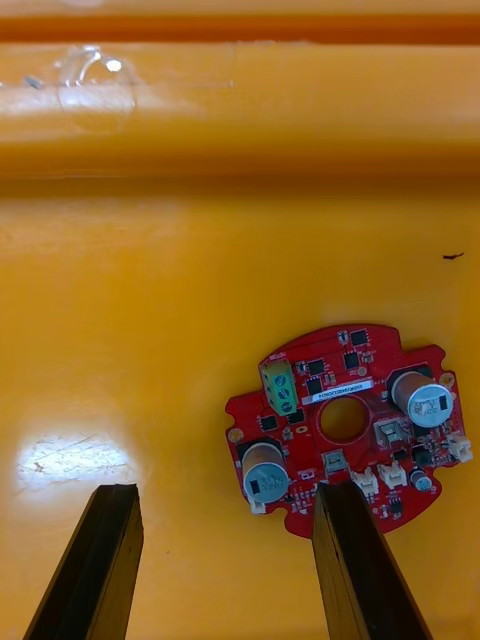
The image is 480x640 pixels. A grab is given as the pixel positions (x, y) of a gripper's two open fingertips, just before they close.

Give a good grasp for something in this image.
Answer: [[382, 433], [448, 354]]

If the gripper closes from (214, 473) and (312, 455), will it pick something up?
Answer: Yes

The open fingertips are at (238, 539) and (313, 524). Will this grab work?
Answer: No

